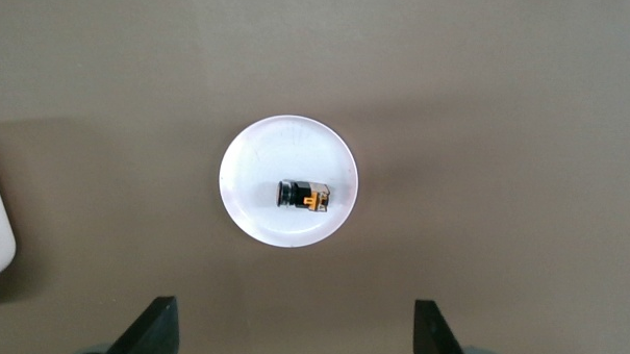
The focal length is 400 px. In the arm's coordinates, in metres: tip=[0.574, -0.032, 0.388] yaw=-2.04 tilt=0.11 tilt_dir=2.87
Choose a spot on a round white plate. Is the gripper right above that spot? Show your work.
Round white plate: pixel (295, 148)
Going straight down, the gripper lands at: (309, 143)
Gap right in the picture ≈ -0.019 m
Gap up in the picture ≈ -0.007 m
Picture right, in the arm's axes = (cos(yaw), sin(yaw)) = (cos(-2.04), sin(-2.04)) = (-0.452, -0.892)
Picture up, in the arm's axes = (-sin(yaw), cos(yaw)) = (0.892, -0.452)
Move = gap right · picture right + gap up · picture up = -0.019 · (-0.452, -0.892) + (-0.007) · (0.892, -0.452) = (0.002, 0.020) m
Goal = tip + move = (0.574, -0.032) + (0.002, 0.020) = (0.576, -0.012) m
Distance to move = √(0.002² + 0.020²) = 0.02010 m
Lined up (within 0.02 m)? 0.02010 ≥ 0.02, so no
